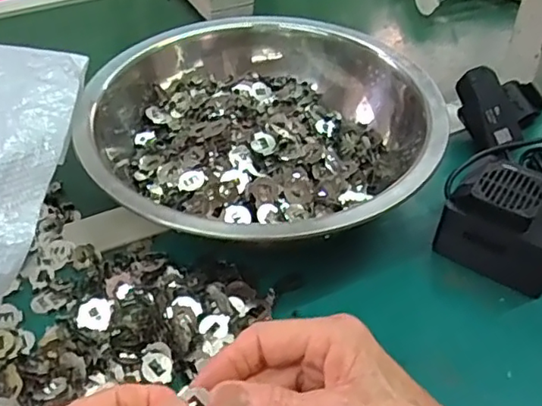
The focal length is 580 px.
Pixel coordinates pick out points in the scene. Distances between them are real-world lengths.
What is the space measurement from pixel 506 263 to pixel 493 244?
0.053 feet

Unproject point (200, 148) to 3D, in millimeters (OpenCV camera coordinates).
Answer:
(-50, -38, 407)

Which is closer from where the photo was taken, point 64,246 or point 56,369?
point 56,369

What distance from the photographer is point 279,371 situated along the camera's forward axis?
282 millimetres

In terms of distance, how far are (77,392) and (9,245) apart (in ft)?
0.314

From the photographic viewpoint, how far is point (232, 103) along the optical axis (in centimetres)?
45.6

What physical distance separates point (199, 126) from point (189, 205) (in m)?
0.071

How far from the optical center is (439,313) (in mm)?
376

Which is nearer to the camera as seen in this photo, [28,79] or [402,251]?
[28,79]

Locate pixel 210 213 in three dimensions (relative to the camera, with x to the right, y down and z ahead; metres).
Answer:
(-0.040, 0.007, 0.378)

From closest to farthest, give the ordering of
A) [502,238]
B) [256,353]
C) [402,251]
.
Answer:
[256,353], [502,238], [402,251]

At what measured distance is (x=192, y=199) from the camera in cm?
38.2

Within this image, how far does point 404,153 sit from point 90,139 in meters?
0.238

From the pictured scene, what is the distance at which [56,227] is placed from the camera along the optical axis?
1.405 feet

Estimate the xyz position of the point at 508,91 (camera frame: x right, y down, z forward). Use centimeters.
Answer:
(20.8, -9.8, 51.5)

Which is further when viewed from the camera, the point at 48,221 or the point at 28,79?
the point at 48,221

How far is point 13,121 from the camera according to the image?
13.05 inches

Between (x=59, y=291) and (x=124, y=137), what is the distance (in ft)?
0.459

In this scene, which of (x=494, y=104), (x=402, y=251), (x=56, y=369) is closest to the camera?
(x=56, y=369)

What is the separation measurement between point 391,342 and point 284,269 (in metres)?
0.089

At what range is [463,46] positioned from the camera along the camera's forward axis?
646 mm

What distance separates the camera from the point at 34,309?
37.6cm

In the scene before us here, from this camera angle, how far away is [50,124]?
338mm
